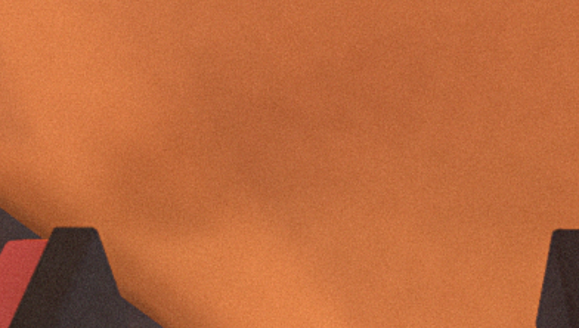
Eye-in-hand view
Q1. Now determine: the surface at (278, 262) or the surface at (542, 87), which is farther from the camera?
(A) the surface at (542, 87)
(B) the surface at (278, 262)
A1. B

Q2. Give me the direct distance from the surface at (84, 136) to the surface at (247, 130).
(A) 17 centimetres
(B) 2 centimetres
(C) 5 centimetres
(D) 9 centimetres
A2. B

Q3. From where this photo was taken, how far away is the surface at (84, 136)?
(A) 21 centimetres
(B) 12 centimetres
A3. B

